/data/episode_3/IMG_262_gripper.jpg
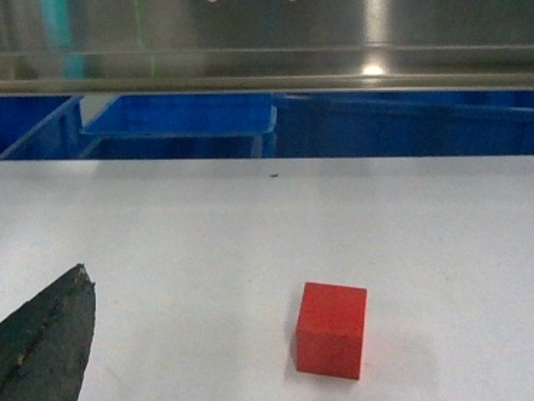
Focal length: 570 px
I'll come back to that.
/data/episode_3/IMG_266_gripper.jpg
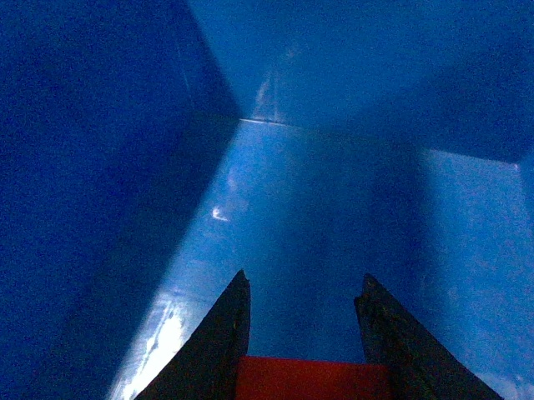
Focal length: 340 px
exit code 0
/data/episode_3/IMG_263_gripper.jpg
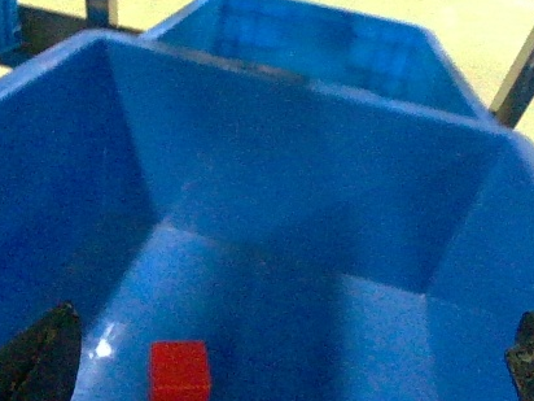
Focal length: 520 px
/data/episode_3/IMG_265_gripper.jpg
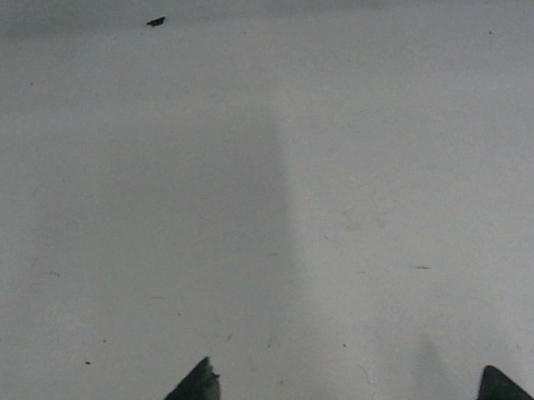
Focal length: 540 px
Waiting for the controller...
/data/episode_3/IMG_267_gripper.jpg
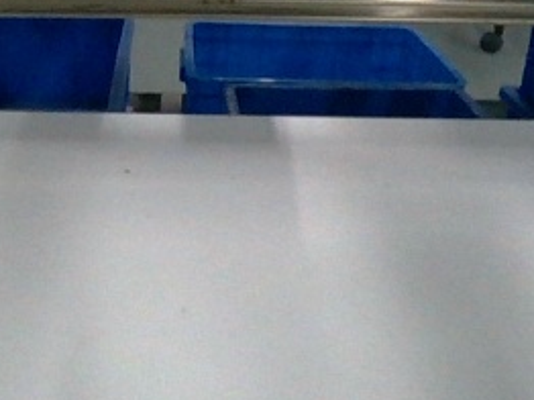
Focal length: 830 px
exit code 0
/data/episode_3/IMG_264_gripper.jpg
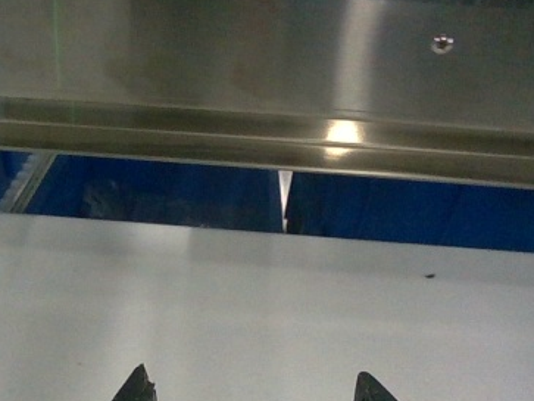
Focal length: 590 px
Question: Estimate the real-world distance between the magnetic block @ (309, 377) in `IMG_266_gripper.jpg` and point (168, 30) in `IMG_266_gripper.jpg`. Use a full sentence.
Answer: The estimated distance from point (168, 30) in `IMG_266_gripper.jpg` to the magnetic block @ (309, 377) in `IMG_266_gripper.jpg` is 29 centimeters.

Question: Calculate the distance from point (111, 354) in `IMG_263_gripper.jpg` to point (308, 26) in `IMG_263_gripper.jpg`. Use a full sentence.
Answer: The 3D distance between point (111, 354) in `IMG_263_gripper.jpg` and point (308, 26) in `IMG_263_gripper.jpg` comes to 59 centimeters.

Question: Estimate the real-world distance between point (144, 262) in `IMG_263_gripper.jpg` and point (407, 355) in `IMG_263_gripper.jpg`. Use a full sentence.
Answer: The direct distance between point (144, 262) in `IMG_263_gripper.jpg` and point (407, 355) in `IMG_263_gripper.jpg` works out to 23 centimeters.

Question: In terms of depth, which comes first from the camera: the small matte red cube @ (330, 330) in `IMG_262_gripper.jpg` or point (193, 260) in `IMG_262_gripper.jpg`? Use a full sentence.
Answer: Checking the small matte red cube @ (330, 330) in `IMG_262_gripper.jpg` against point (193, 260) in `IMG_262_gripper.jpg`, the one with less depth is the small matte red cube @ (330, 330) in `IMG_262_gripper.jpg`.

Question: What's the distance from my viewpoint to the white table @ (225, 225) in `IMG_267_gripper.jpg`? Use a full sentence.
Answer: Along the camera's viewing axis, the white table @ (225, 225) in `IMG_267_gripper.jpg` is 43 centimeters out.

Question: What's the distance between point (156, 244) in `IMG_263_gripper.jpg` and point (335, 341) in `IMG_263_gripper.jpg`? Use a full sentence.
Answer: The distance from point (156, 244) in `IMG_263_gripper.jpg` to point (335, 341) in `IMG_263_gripper.jpg` is 18 centimeters.

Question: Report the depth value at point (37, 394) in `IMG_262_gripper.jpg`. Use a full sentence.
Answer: The distance from the camera to point (37, 394) in `IMG_262_gripper.jpg` is 8 centimeters.

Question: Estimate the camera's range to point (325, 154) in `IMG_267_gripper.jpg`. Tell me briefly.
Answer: Measured from the camera, point (325, 154) in `IMG_267_gripper.jpg` is 50 centimeters away.

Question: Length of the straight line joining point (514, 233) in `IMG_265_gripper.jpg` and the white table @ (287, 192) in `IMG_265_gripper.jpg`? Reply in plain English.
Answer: Straight-line distance, point (514, 233) in `IMG_265_gripper.jpg` to the white table @ (287, 192) in `IMG_265_gripper.jpg`: 6 centimeters.

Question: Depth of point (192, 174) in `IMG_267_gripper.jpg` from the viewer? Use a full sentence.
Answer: Point (192, 174) in `IMG_267_gripper.jpg` has a depth from the camera of 47 centimeters.

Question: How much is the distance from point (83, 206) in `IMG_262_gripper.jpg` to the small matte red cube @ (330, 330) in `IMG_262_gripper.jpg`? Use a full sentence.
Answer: Measured point to point, point (83, 206) in `IMG_262_gripper.jpg` and the small matte red cube @ (330, 330) in `IMG_262_gripper.jpg` are 25 centimeters apart.

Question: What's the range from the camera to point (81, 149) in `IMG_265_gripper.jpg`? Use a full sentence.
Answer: Along the camera's viewing axis, point (81, 149) in `IMG_265_gripper.jpg` is 17 centimeters out.

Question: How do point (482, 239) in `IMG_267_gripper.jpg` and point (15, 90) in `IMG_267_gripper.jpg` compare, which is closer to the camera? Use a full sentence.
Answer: Checking point (482, 239) in `IMG_267_gripper.jpg` against point (15, 90) in `IMG_267_gripper.jpg`, the one with less depth is point (482, 239) in `IMG_267_gripper.jpg`.

